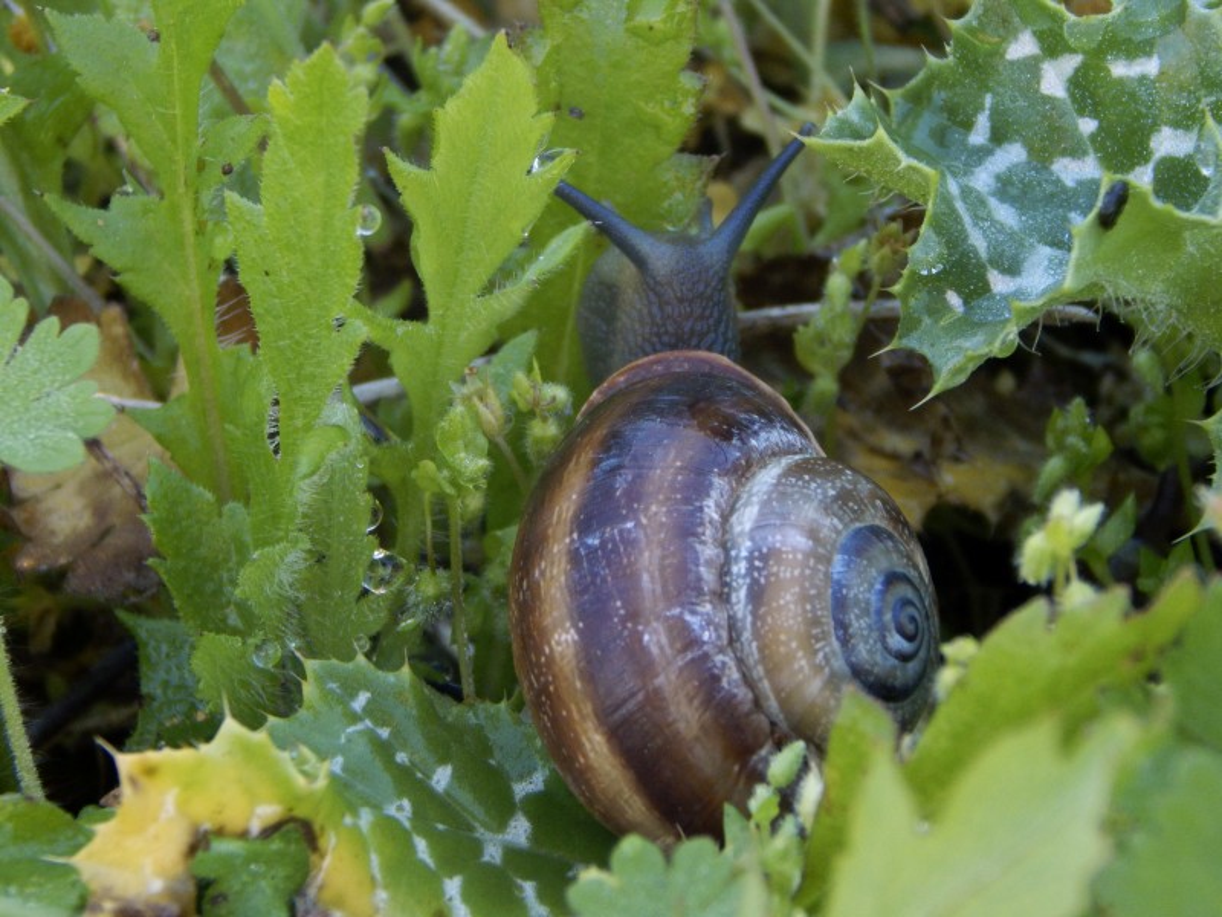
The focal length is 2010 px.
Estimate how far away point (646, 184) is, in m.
0.159
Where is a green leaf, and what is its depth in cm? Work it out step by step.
Position in the image: (471, 237)
Edges: (402, 540), (503, 35)
Size in pixels = sqrt((503 - 402)^2 + (540 - 35)^2) = 515 px
Real size: about 3.5 cm
Depth = focal length * real size / size in pixels = 2010 * 3.5 / 515 = 13.7 cm
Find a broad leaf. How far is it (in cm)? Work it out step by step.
Position in the image: (306, 240)
Edges: (294, 463), (324, 45)
Size in pixels = sqrt((324 - 294)^2 + (463 - 45)^2) = 419 px
Real size: about 2.7 cm
Depth = focal length * real size / size in pixels = 2010 * 2.7 / 419 = 13.0 cm
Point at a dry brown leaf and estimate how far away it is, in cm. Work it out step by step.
Position in the image: (95, 489)
Edges: (80, 593), (116, 309)
Size in pixels = sqrt((116 - 80)^2 + (593 - 309)^2) = 286 px
Real size: about 2.1 cm
Depth = focal length * real size / size in pixels = 2010 * 2.1 / 286 = 14.8 cm
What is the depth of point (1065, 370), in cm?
17.5
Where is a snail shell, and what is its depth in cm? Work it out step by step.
Position in the image: (707, 595)
Edges: (666, 838), (740, 370)
Size in pixels = sqrt((740 - 666)^2 + (838 - 370)^2) = 474 px
Real size: about 3.0 cm
Depth = focal length * real size / size in pixels = 2010 * 3.0 / 474 = 12.7 cm
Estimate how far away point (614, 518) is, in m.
0.130
